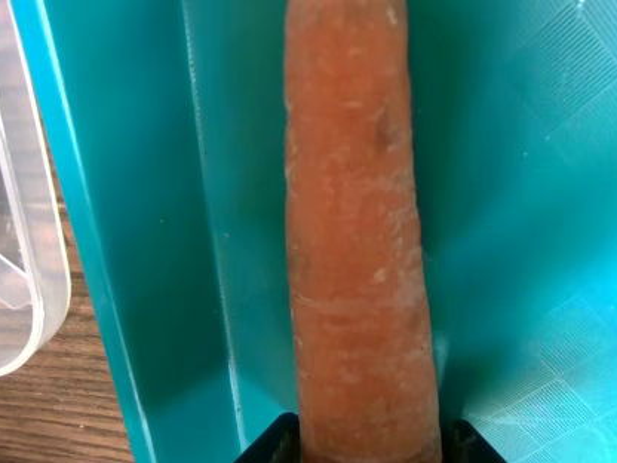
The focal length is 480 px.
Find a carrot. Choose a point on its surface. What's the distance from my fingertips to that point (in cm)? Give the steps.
Where the fingertips would meet: at (370, 439), depth ≈ 9.5 cm
Carrot: at (371, 457), depth ≈ 7.6 cm
Forward = object depth − fingertip depth = 7.6 − 9.5 = -1.9 cm
Right of the fingertips ≈ 0.0 cm
Down from the fingertips ≈ -0.4 cm
Total distance = √(forward² + right² + down²) = √((-1.9)² + 0.0² + (-0.4)²) = 1.9 cm
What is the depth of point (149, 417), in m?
0.090
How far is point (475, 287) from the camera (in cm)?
8.4
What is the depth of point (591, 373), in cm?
8.9
